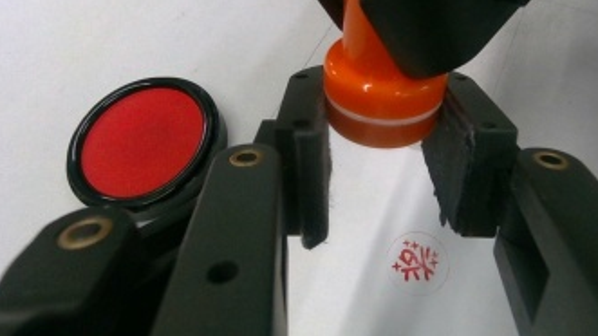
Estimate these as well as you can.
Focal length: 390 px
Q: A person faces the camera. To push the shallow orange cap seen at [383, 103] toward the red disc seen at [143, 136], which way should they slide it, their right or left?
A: right
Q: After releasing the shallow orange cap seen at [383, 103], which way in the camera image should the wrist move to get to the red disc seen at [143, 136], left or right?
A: left
